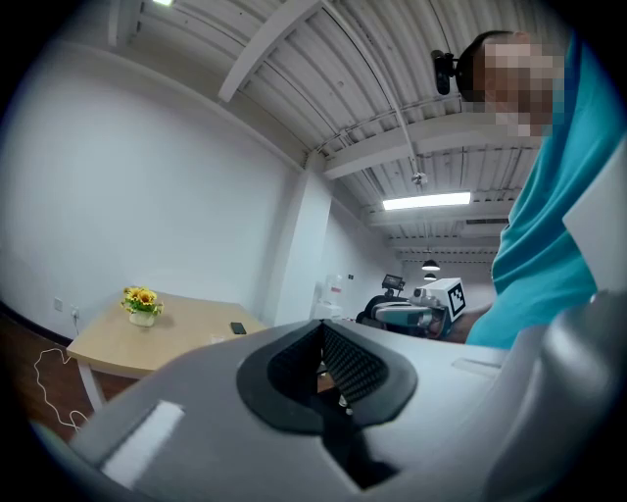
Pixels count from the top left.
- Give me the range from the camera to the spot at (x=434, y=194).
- approx. 150.0 cm
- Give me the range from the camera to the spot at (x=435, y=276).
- approx. 426.6 cm
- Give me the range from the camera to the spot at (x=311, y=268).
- approx. 181.8 cm
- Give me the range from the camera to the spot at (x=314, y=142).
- approx. 185.3 cm
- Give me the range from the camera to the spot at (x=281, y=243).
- approx. 172.7 cm
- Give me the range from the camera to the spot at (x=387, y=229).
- approx. 418.0 cm
